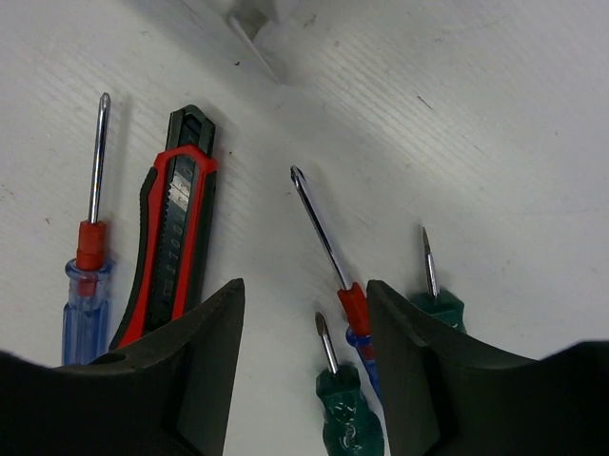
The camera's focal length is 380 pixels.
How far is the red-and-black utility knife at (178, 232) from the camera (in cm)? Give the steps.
Real span: about 3.1 cm
Opposite edges: (141, 225), (208, 238)
Apparent span = sqrt((208 - 141)^2 + (238 - 225)^2) = 68 px
Depth = focal length * real span / apparent span = 380 * 3.1 / 68 = 17.3 cm
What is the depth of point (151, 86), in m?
0.165
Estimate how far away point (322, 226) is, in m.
0.184
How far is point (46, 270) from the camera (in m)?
0.192
